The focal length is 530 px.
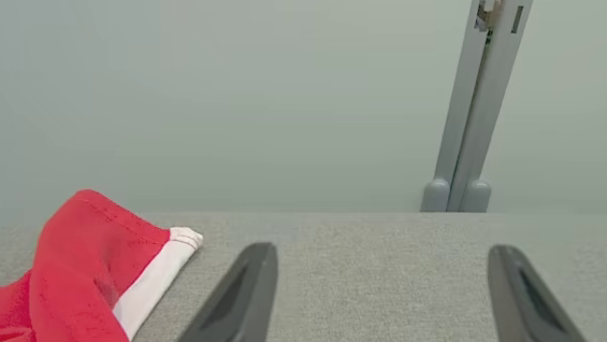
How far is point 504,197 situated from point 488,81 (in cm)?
20.3

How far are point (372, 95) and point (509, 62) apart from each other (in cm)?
19.4

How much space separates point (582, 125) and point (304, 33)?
0.436m

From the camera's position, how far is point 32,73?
70.1 centimetres

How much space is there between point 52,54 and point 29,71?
3.9cm

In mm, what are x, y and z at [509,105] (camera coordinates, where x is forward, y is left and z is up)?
(742, -298, 95)

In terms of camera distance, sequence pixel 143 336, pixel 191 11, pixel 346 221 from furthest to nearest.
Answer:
pixel 191 11, pixel 346 221, pixel 143 336

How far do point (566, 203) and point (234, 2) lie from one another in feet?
1.967

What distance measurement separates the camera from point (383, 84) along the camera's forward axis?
0.722 m

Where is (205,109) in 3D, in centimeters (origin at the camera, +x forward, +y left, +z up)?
(73.0, 12.7, 8.0)

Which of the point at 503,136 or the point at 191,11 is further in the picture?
the point at 503,136

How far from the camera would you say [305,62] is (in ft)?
2.308

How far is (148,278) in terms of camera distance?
383 millimetres

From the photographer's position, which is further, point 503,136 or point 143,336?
point 503,136

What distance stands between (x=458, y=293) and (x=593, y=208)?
588 millimetres

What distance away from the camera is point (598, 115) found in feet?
2.465

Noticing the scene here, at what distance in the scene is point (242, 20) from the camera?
676 mm

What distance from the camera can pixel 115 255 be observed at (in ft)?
1.239

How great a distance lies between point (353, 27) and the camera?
0.683 meters

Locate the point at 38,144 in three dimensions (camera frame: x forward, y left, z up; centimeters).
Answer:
(74.8, 35.0, 3.3)

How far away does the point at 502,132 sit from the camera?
0.763 meters

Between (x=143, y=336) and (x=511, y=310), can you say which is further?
(x=143, y=336)

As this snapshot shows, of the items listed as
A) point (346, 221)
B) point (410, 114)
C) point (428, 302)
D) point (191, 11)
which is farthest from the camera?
point (410, 114)
